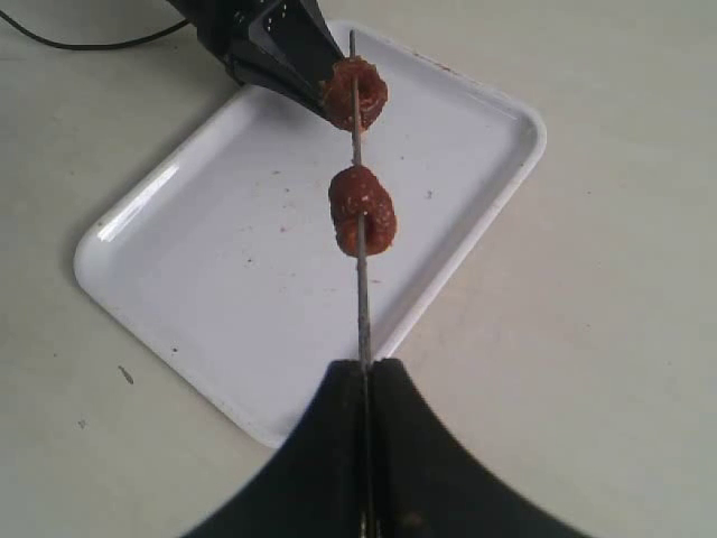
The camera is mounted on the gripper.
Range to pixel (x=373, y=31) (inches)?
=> Roughly 15.7 inches.
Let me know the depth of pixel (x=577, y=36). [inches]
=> It's about 15.4 inches away.
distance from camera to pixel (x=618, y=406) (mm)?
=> 278 millimetres.
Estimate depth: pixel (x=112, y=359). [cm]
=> It's 31.1 centimetres away.
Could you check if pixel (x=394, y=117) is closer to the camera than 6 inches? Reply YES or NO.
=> NO
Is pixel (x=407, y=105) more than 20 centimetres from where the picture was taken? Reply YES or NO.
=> YES
